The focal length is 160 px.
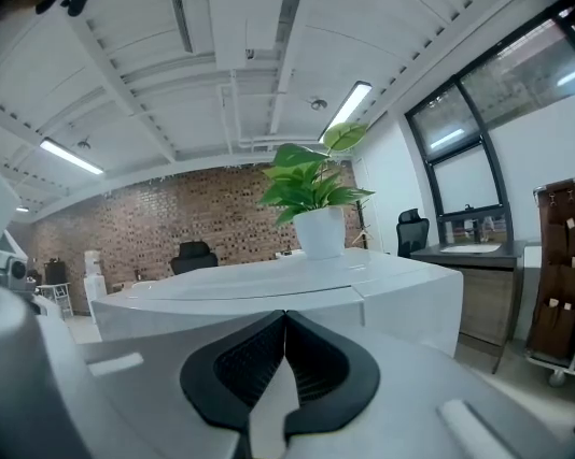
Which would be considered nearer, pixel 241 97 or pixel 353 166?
pixel 241 97

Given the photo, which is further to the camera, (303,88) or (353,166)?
(353,166)

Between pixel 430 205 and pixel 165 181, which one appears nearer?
pixel 430 205

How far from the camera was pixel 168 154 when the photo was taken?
2.255 meters

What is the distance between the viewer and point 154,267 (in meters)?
2.299

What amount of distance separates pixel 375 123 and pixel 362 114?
27.6 centimetres

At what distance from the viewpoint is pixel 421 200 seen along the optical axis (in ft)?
5.858

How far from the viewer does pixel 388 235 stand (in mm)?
2455

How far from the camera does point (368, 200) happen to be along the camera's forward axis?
2.797 meters

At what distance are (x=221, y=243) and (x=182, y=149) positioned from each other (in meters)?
1.870

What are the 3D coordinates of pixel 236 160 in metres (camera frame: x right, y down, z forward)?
(-0.887, -1.205, 2.672)

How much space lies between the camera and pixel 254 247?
267.2 cm

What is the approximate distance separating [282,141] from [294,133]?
1.225 ft

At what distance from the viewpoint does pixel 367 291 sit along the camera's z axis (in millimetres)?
114

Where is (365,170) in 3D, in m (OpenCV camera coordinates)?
(1.433, -1.104, 2.762)

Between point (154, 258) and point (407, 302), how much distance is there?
3.269m

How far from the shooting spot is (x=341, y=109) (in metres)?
1.677
